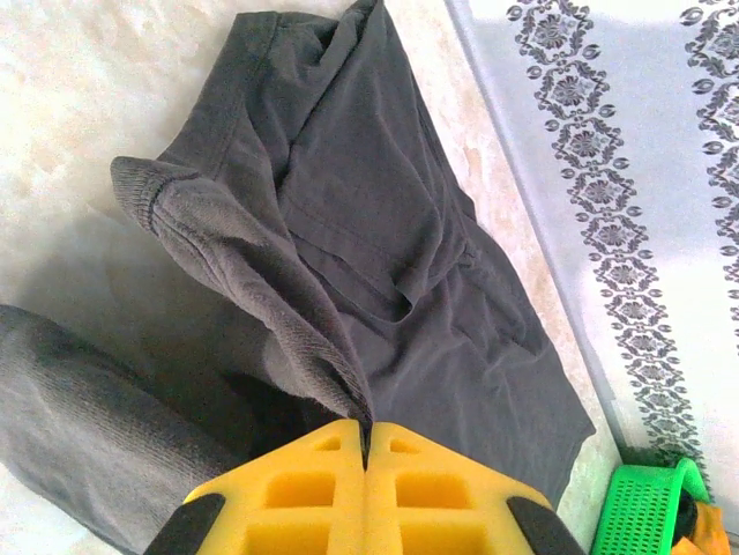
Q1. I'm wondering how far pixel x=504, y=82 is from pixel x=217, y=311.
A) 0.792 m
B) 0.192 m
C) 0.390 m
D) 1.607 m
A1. C

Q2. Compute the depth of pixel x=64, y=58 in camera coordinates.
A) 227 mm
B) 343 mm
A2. A

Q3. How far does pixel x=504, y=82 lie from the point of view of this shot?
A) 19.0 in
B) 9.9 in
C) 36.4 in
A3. A

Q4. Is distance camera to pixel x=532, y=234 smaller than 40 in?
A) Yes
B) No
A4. A

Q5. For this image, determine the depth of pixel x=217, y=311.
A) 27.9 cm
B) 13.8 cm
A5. A

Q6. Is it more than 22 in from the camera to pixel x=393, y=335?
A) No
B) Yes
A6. A

